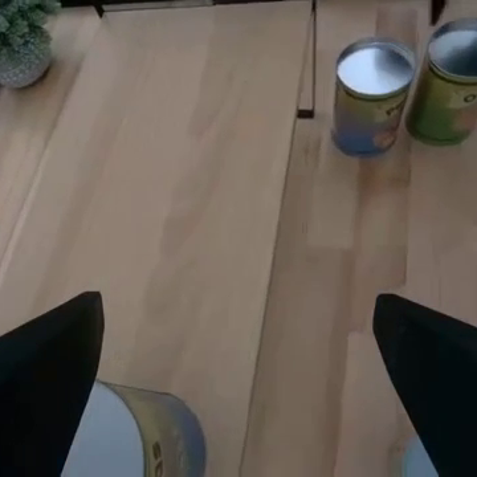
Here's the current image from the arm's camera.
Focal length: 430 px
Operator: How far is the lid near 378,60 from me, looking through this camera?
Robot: Approx. 381 mm.
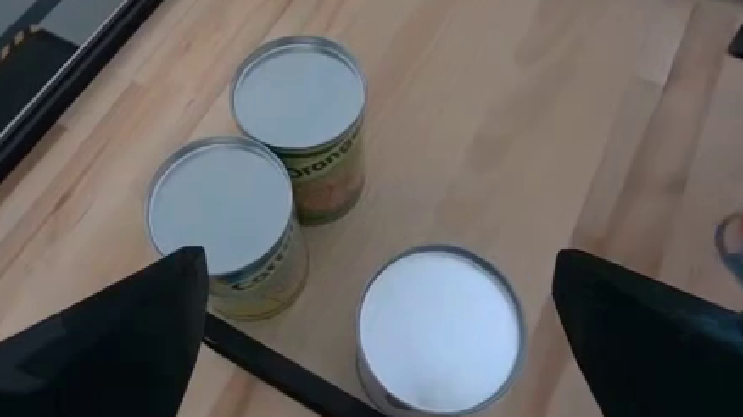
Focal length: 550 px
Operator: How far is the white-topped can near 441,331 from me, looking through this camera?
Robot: Approx. 221 mm.
